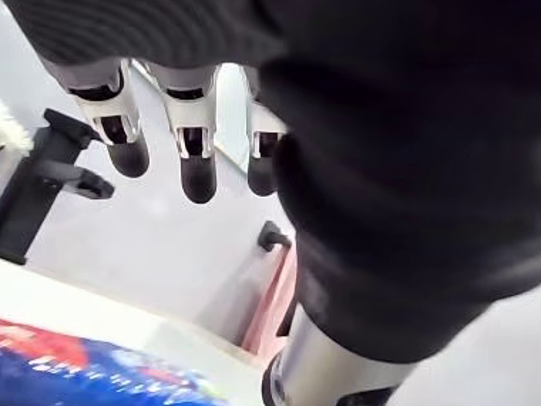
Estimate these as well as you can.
> Of the two, point x=298, y=144 and point x=10, y=250, which is closest to the camera?
A) point x=298, y=144
B) point x=10, y=250
A)
> Between point x=299, y=328 and point x=241, y=53, what's closest to the camera?
A) point x=299, y=328
B) point x=241, y=53
B)
> What is the Euclidean distance between point x=10, y=250 and point x=471, y=84?
A) 70.4 cm
B) 46.5 cm
B)
